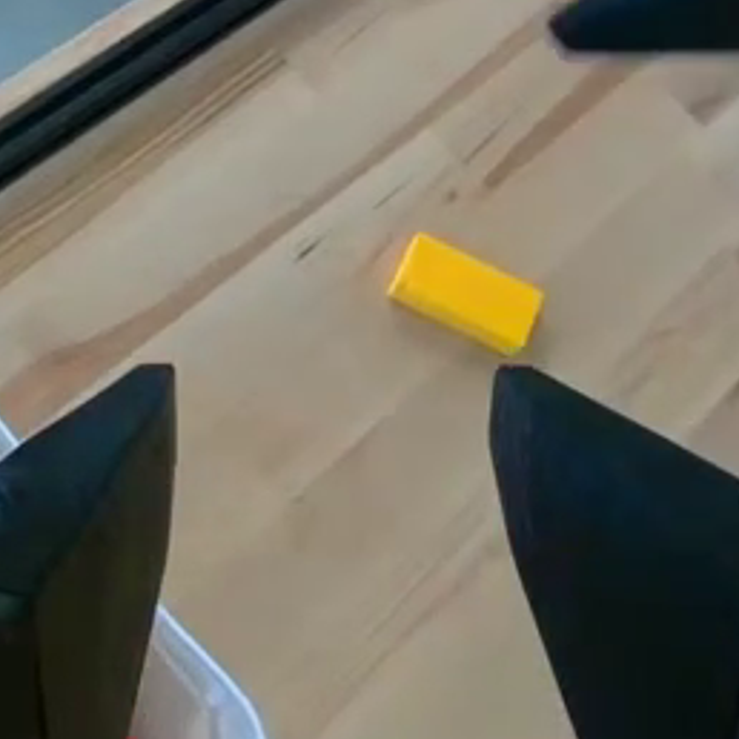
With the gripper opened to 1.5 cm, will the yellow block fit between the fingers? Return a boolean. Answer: False
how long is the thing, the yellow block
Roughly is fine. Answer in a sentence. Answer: I make the yellow block about 6 cm.
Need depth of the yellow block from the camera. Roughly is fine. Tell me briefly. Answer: Close to 40 cm.
